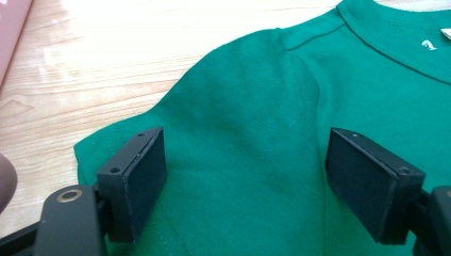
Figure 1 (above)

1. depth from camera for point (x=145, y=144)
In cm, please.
The depth of point (x=145, y=144) is 7.5cm.
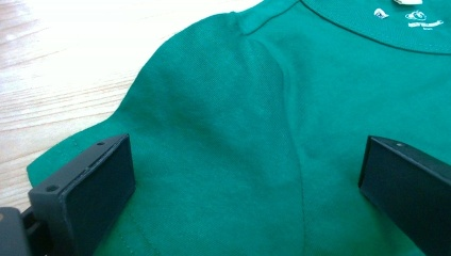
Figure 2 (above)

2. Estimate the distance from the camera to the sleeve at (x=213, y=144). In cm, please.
The range from the camera to the sleeve at (x=213, y=144) is 8.8cm.
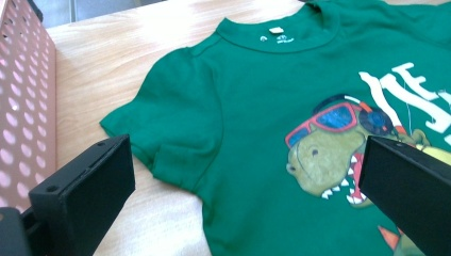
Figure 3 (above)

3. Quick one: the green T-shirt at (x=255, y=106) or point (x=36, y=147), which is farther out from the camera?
Depth comparison of point (x=36, y=147) and the green T-shirt at (x=255, y=106): the farther is the green T-shirt at (x=255, y=106).
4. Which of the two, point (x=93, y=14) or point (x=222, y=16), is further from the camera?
For point (x=93, y=14) versus point (x=222, y=16), the deeper object is point (x=93, y=14).
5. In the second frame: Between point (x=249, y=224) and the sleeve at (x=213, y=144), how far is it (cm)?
The distance of the sleeve at (x=213, y=144) from point (x=249, y=224) is about 3.1cm.
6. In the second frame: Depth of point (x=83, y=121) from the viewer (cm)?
The depth of point (x=83, y=121) is 11.0cm.
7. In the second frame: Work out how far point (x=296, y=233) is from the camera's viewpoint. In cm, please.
The depth of point (x=296, y=233) is 7.7cm.
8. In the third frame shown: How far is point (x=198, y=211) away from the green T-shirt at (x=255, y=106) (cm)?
From point (x=198, y=211) to the green T-shirt at (x=255, y=106) it is 10.6cm.
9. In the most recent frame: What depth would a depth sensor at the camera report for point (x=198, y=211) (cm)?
The scene depth at point (x=198, y=211) is 16.3cm.
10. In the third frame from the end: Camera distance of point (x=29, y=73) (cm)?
Point (x=29, y=73) lies at roughly 13.3cm from the camera.
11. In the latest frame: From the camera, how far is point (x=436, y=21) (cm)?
From where the picture was taken, point (x=436, y=21) is about 28.5cm away.
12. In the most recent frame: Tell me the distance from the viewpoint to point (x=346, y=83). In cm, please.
The distance from the camera to point (x=346, y=83) is 22.8cm.
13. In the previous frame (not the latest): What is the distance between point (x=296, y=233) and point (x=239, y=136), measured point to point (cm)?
From point (x=296, y=233) to point (x=239, y=136) it is 3.8cm.
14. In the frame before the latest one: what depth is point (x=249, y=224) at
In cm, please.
Point (x=249, y=224) is at a depth of 7.8cm.
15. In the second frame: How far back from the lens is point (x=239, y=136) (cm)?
Point (x=239, y=136) has a depth from the camera of 8.8cm.
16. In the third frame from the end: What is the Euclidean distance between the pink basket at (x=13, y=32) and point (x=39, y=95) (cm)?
A straight line from the pink basket at (x=13, y=32) to point (x=39, y=95) would be 5.1cm long.
